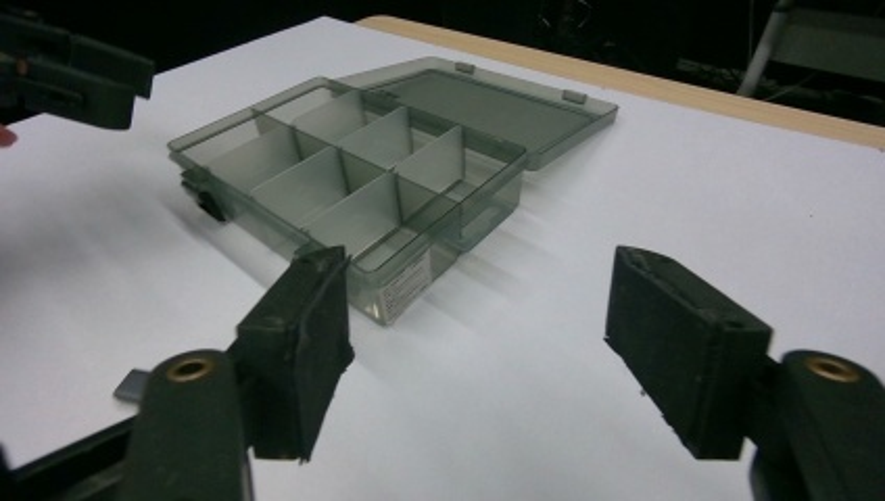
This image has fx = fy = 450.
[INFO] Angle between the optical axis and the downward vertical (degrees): 46 degrees
